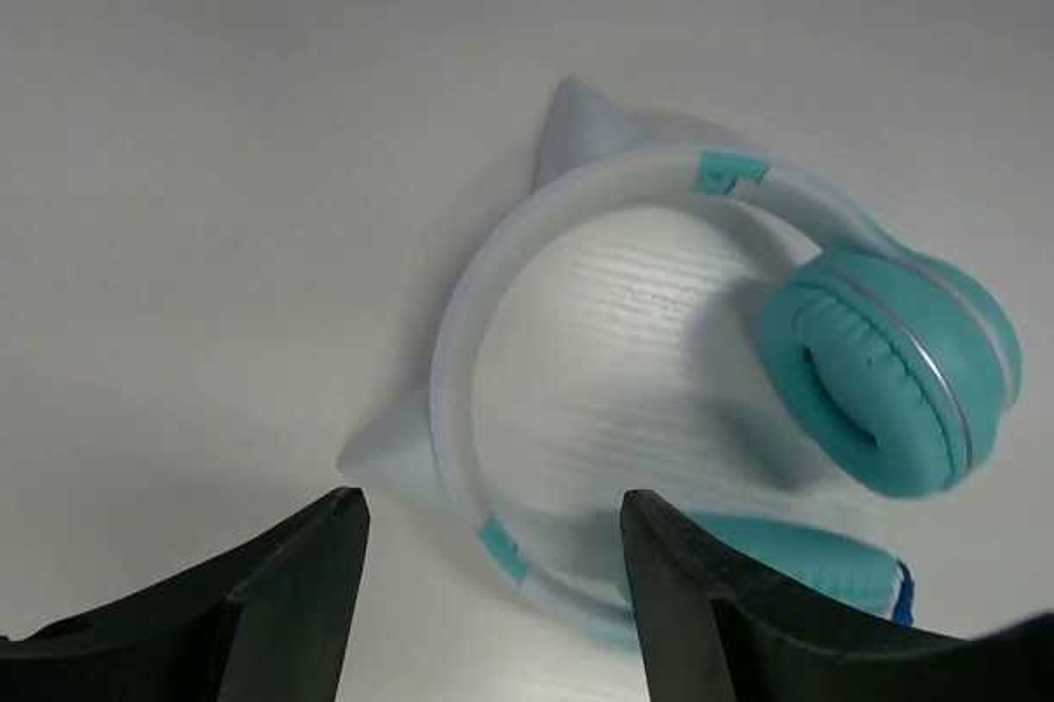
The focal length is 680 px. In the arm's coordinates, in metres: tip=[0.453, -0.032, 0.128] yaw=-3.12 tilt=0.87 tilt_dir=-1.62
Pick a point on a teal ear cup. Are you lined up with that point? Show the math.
Teal ear cup: at (882, 366)
Going straight down, the gripper lands at: (479, 465)
Offset right in the picture: about 0.117 m
Offset up in the picture: about 0.032 m
Picture right, in the arm's axes = (cos(yaw), sin(yaw)) = (cos(-3.12), sin(-3.12)) = (-1.000, -0.022)
Picture up, in the arm's axes = (-sin(yaw), cos(yaw)) = (0.022, -1.000)
Move = offset right * picture right + offset up * picture up = 0.117 * (-1.000, -0.022) + 0.032 * (0.022, -1.000) = (-0.116, -0.035) m
Goal = tip + move = (0.453, -0.032) + (-0.116, -0.035) = (0.337, -0.067) m
Length of the move = sqrt((-0.116)^2 + (-0.035)^2) = 0.121 m
Lined up (within 0.02 m)? 0.121 >= 0.02, so no
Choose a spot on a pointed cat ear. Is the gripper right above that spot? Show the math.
Pointed cat ear: at (587, 129)
Going straight down, the gripper lands at: (479, 465)
Offset right in the picture: about 0.042 m
Offset up in the picture: about 0.126 m
Picture right, in the arm's axes = (cos(yaw), sin(yaw)) = (cos(-3.12), sin(-3.12)) = (-1.000, -0.022)
Picture up, in the arm's axes = (-sin(yaw), cos(yaw)) = (0.022, -1.000)
Move = offset right * picture right + offset up * picture up = 0.042 * (-1.000, -0.022) + 0.126 * (0.022, -1.000) = (-0.039, -0.127) m
Goal = tip + move = (0.453, -0.032) + (-0.039, -0.127) = (0.414, -0.159) m
Length of the move = sqrt((-0.039)^2 + (-0.127)^2) = 0.133 m
Lined up (within 0.02 m)? 0.133 >= 0.02, so no
